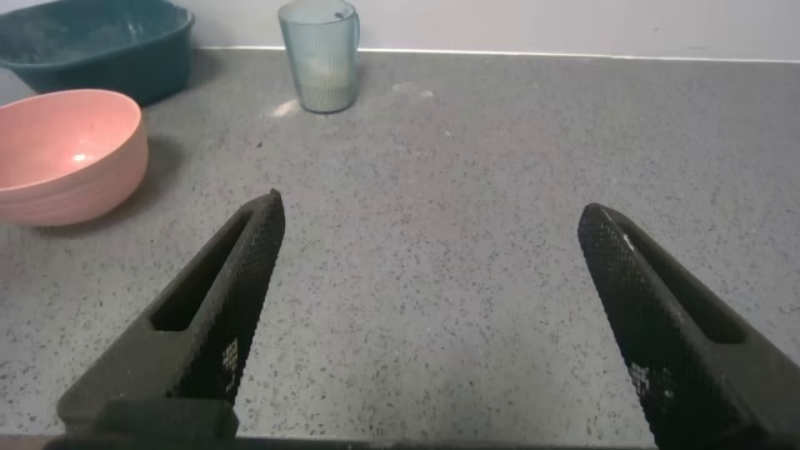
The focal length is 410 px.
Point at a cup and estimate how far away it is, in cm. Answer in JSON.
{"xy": [320, 25], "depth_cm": 41.3}
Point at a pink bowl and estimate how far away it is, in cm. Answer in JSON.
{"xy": [73, 136], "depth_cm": 38.6}
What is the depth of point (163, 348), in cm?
7.1
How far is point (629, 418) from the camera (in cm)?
25.2
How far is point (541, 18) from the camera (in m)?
0.590
